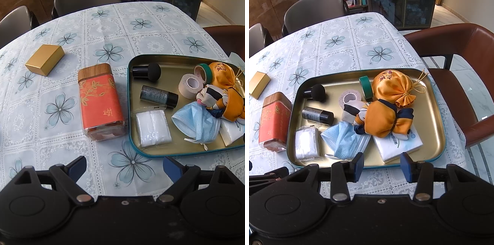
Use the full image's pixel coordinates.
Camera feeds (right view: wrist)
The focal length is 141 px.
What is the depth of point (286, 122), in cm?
26.1
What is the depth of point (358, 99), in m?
0.284
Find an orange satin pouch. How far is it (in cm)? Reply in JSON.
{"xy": [392, 87], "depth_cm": 27.4}
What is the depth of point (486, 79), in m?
0.539
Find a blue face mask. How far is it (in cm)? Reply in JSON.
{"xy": [347, 139], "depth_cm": 23.7}
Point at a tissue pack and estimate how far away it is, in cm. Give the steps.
Position in the image: (399, 145)
Endpoints: (378, 149), (418, 134)
Span in pixels = sqrt((418 - 378)**2 + (149 - 134)**2) = 43 px
Actual span ~ 7.6 cm
Distance = focal length * actual span / span in pixels = 141 * 7.6 / 43 = 24.9 cm
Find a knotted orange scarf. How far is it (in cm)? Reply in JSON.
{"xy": [381, 121], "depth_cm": 21.4}
